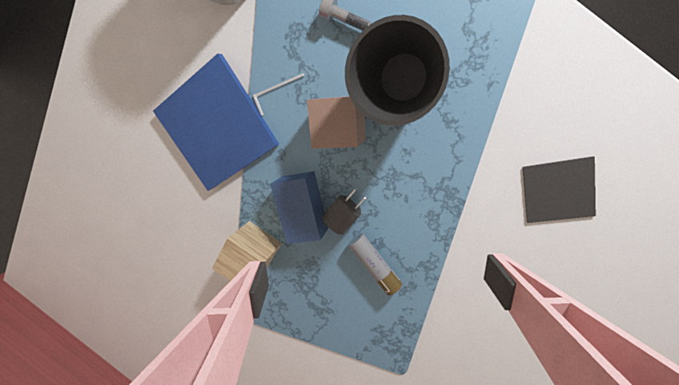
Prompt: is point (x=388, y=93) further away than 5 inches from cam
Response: Yes.

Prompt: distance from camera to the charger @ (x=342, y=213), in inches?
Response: 12.7 inches.

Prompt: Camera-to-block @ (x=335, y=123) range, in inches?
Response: 10.9 inches.

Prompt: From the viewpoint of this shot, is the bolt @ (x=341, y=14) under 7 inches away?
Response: No.

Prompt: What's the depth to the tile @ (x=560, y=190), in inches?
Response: 11.3 inches.

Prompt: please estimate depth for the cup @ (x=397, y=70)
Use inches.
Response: 11.3 inches.

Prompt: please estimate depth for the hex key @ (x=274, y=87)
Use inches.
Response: 12.6 inches.

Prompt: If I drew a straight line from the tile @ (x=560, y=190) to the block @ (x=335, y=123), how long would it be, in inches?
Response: 8.3 inches.

